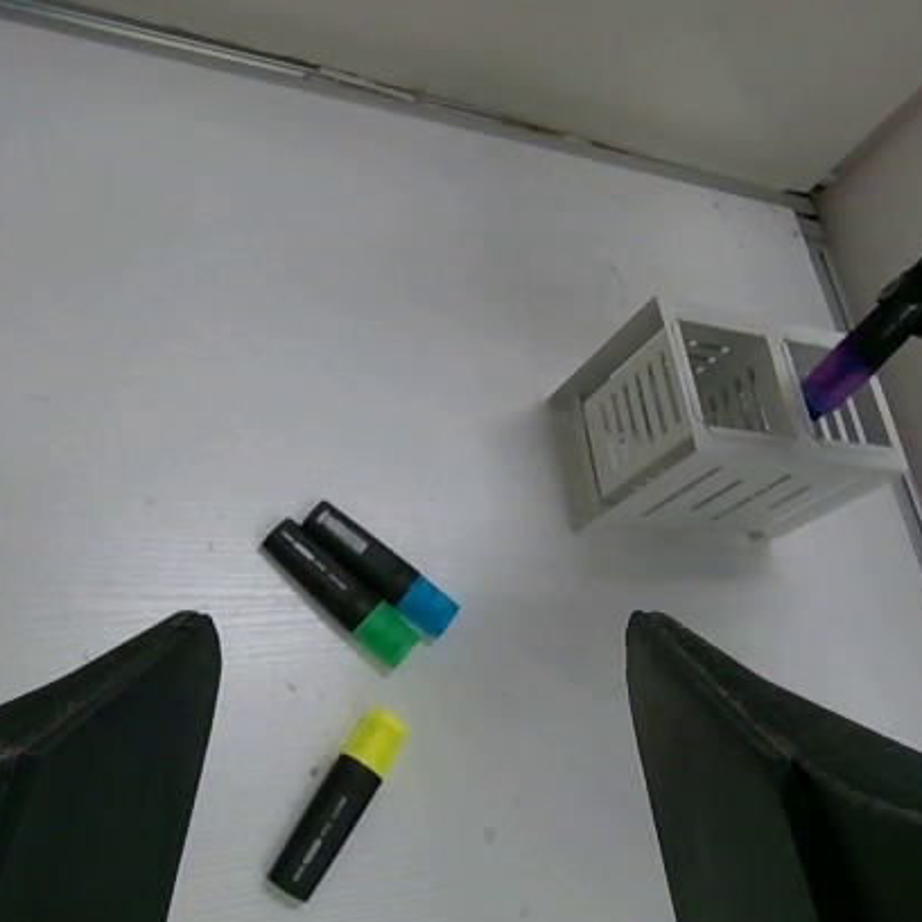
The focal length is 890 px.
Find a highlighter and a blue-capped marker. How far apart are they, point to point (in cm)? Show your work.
Highlighter: pixel (340, 803), depth ~ 45.7 cm
Blue-capped marker: pixel (364, 554), depth ~ 51.6 cm
Gap across the image ~ 12.7 cm
Depth gap = 51.6 - 45.7 = 5.9 cm
Distance = sqrt(gap across the image**2 + depth gap**2) = sqrt(12.7**2 + 5.9**2) = 14.0 cm
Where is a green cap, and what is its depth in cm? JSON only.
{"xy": [385, 633], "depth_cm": 50.4}
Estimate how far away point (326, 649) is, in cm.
50.0
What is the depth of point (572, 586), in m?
0.59
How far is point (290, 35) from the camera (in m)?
0.65
